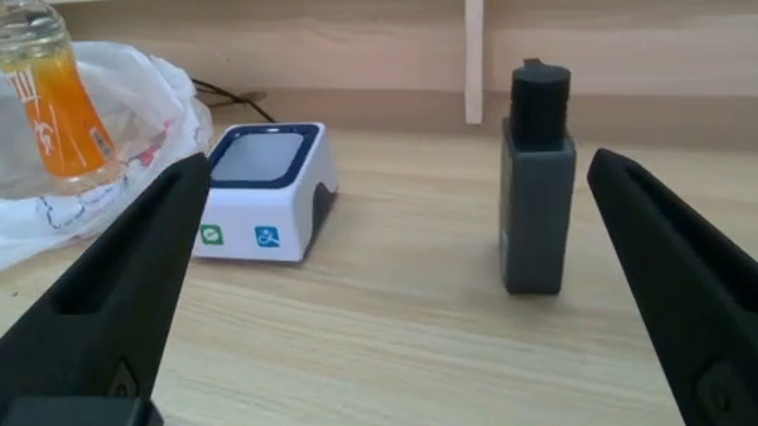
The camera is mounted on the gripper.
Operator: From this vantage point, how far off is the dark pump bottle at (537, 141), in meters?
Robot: about 0.27 m
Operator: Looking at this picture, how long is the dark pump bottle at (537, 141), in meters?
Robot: about 0.14 m
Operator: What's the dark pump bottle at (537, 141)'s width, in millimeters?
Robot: about 38 mm
